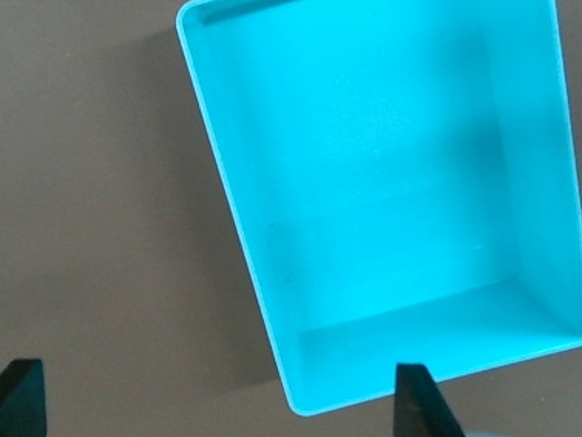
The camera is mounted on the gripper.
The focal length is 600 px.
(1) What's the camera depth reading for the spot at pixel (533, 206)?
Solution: Approx. 47 cm.
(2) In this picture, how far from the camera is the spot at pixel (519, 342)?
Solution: Approx. 46 cm.
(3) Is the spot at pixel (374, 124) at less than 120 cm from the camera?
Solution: Yes.
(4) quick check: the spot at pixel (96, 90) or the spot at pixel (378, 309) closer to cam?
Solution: The spot at pixel (96, 90).
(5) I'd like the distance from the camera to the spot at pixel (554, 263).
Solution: Approx. 46 cm.
